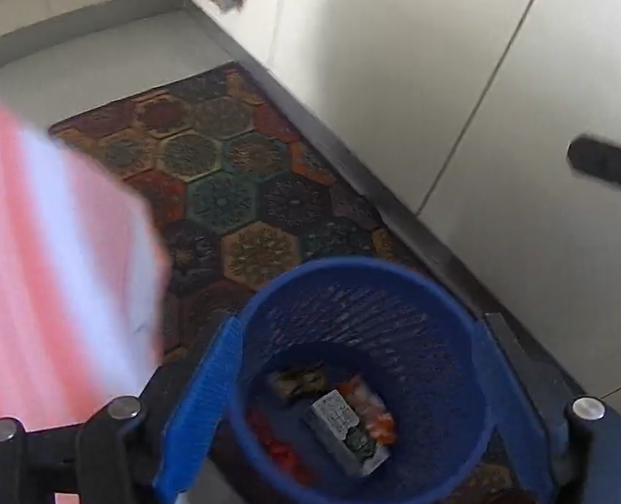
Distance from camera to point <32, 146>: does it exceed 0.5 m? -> No
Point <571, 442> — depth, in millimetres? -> 67 mm
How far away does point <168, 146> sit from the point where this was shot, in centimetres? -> 79.9 cm
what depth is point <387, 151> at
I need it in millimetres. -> 659 mm
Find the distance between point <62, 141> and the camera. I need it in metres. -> 0.757 m
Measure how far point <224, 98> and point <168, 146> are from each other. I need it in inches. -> 7.1 in
